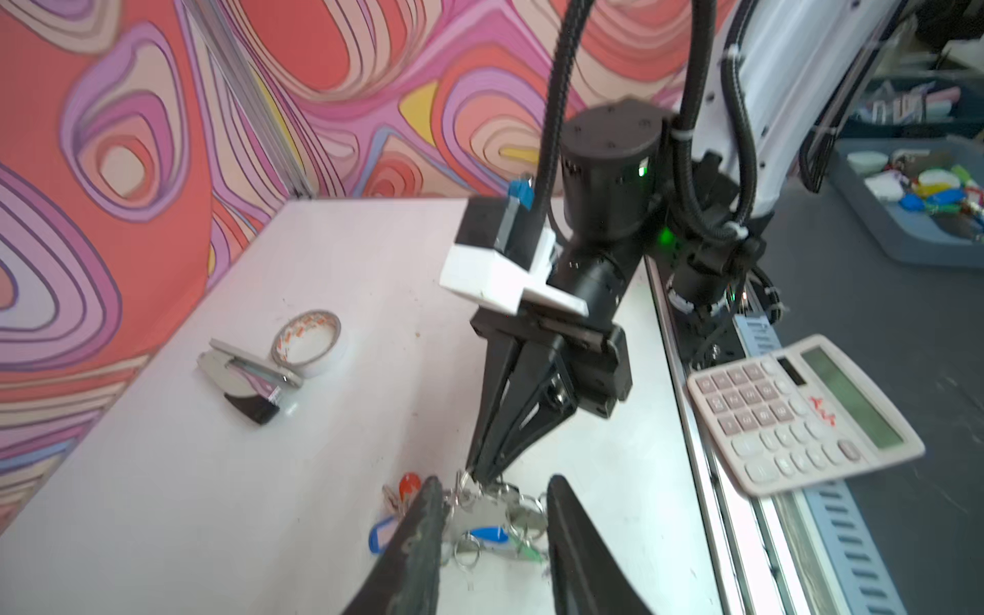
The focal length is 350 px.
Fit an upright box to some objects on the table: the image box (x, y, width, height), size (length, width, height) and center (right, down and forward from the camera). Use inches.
tape roll: [271, 310, 71, 69]; [3.7, 3.4, 0.9]; [-9.6, 1.8, 18.4] in

